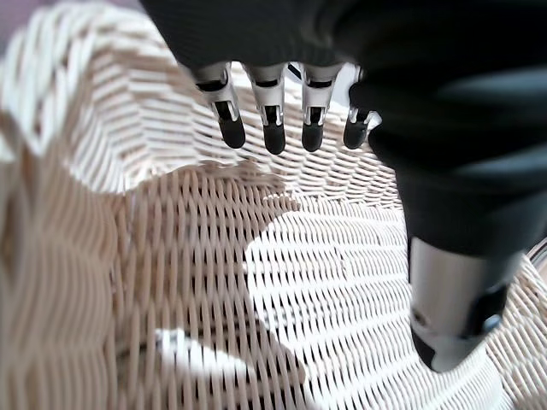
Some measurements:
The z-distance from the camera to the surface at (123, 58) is 0.12 metres.
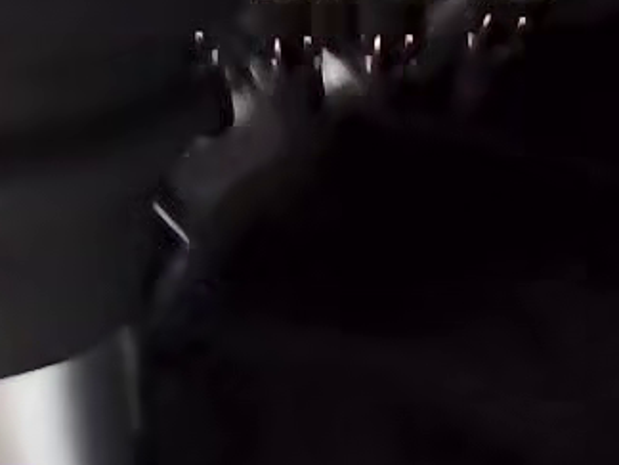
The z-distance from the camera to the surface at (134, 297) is 0.07 metres.
